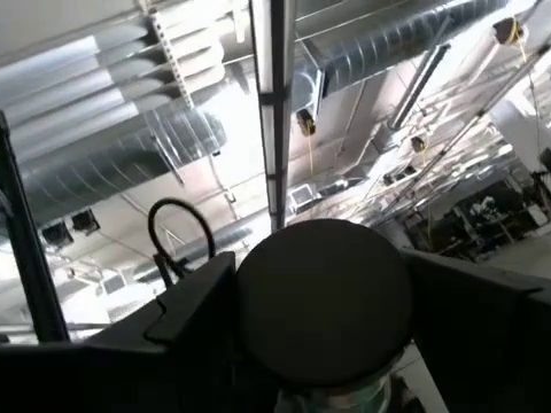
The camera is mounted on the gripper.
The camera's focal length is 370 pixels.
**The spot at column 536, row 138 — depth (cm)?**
Its depth is about 414.8 centimeters.

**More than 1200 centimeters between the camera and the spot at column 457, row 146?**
no

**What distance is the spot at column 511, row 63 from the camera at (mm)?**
Maybe 3963 millimeters.

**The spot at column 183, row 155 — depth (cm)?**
Depth: 229.4 centimeters.

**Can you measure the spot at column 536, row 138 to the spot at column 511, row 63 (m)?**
~0.899 meters

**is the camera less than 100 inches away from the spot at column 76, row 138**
yes

